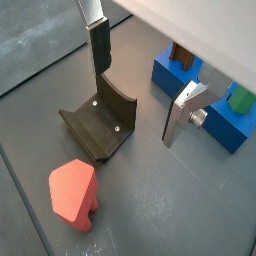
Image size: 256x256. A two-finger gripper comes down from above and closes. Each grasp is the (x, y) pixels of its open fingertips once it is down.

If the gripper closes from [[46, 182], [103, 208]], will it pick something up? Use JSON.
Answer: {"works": true}

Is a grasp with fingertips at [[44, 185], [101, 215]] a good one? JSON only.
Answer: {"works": true}

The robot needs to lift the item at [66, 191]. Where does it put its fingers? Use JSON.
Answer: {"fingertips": [[50, 220], [98, 167]]}

